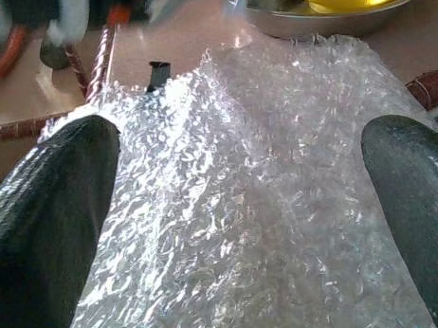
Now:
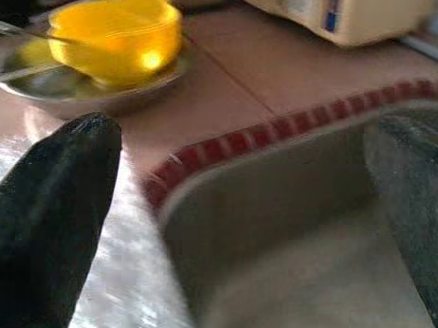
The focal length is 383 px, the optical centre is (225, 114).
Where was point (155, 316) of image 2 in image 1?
out of view
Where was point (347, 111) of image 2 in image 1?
out of view
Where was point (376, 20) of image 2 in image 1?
out of view
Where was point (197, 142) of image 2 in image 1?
out of view
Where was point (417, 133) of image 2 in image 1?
on the gripper
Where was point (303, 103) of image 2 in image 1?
out of view
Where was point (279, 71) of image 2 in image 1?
out of view
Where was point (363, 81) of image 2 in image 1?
out of view
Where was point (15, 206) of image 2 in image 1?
on the gripper
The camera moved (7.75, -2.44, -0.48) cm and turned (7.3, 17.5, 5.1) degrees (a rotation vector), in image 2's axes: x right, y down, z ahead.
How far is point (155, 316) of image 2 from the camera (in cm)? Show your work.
In image 1: out of view, so can't triangulate
Depth ≈ 13.6 cm
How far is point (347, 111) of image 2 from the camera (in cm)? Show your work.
In image 1: out of view, so can't triangulate
Depth ≈ 31.5 cm
